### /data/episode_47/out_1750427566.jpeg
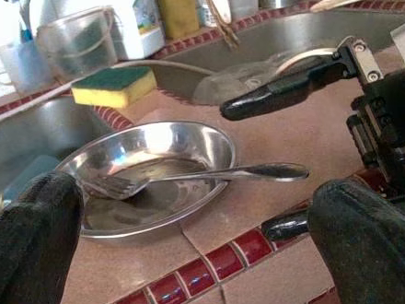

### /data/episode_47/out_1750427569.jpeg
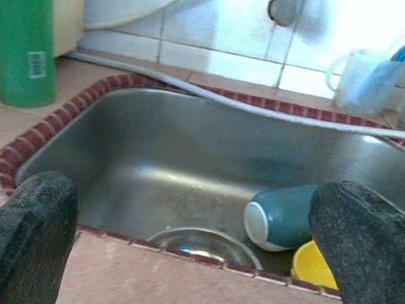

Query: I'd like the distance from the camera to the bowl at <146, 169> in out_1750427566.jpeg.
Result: It's about 324 mm away.
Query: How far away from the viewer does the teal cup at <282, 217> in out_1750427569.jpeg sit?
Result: 455 mm or so.
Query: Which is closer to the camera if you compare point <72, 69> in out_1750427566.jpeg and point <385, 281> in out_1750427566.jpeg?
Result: Point <385, 281> in out_1750427566.jpeg sits closer.
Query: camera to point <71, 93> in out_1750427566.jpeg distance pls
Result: Maybe 594 mm.
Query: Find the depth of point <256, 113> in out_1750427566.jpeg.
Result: Approximately 242 mm.
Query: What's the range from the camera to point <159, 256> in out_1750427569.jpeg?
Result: Roughly 222 mm.
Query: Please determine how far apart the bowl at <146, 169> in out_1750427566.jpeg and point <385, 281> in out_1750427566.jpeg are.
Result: Straight line: 266 mm.
